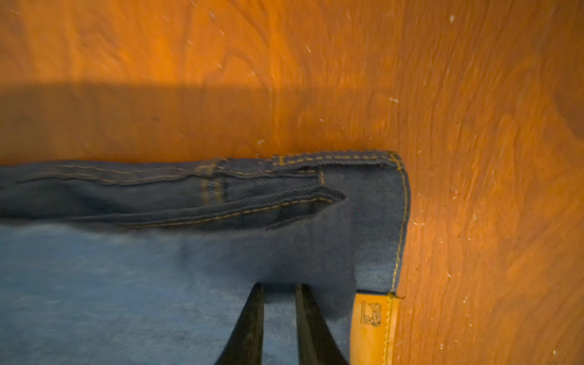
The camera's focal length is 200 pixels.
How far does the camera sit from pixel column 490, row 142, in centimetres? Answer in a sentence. Pixel column 490, row 142 appears at a camera distance of 10.5 centimetres.
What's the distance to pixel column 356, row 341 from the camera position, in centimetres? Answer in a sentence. The estimated depth of pixel column 356, row 341 from the camera is 12.3 centimetres.
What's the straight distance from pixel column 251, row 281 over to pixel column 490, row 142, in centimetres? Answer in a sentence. The vector from pixel column 251, row 281 to pixel column 490, row 142 has a length of 14.2 centimetres.
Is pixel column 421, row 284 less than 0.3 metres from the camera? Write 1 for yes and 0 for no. 1
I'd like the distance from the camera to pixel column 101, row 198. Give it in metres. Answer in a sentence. From the lens, pixel column 101, row 198 is about 0.117 metres away.
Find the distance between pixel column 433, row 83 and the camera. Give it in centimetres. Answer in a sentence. The distance between the lens and pixel column 433, row 83 is 10.2 centimetres.
